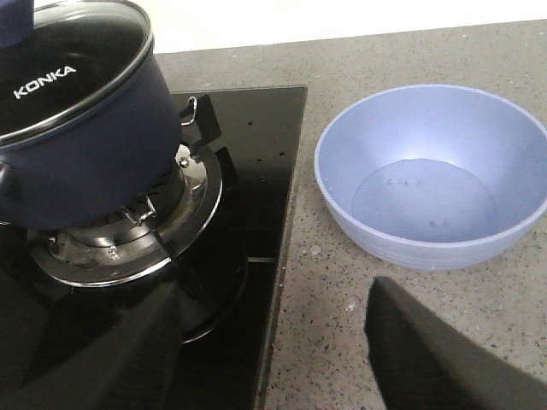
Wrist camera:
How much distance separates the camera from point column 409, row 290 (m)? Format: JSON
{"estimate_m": 0.292}
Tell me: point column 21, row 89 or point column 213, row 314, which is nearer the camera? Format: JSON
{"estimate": "point column 21, row 89"}
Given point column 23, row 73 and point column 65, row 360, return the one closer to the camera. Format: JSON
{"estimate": "point column 23, row 73"}
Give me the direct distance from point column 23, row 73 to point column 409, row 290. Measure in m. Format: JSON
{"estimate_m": 0.281}
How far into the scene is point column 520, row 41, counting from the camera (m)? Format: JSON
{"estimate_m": 0.458}
